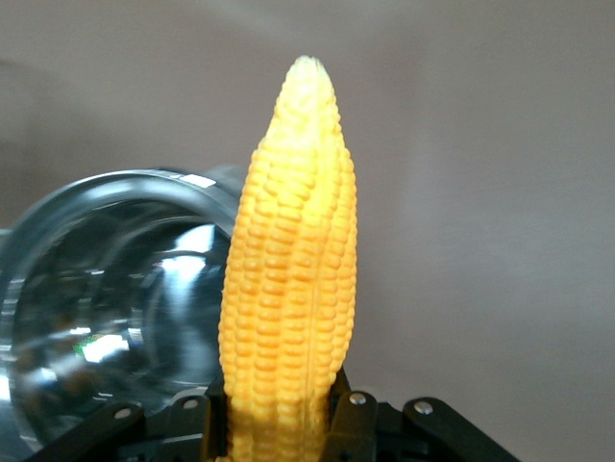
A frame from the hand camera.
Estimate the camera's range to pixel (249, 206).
Roughly 12.7 cm
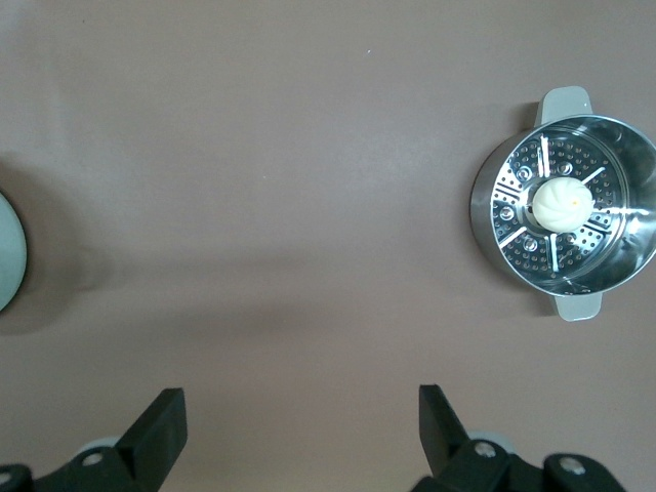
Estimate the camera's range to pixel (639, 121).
Roughly 56.5 cm
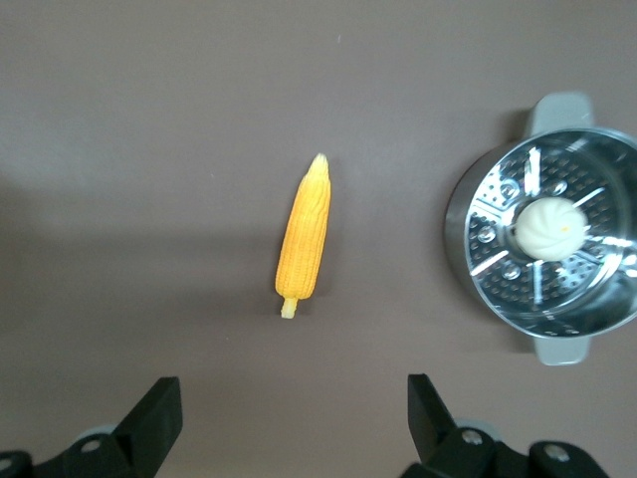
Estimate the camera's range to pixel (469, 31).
Roughly 45.9 cm
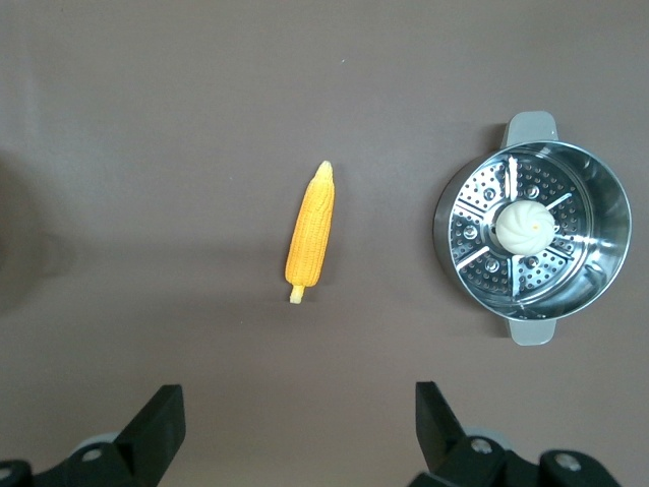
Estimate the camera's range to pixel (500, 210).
Roughly 56.9 cm
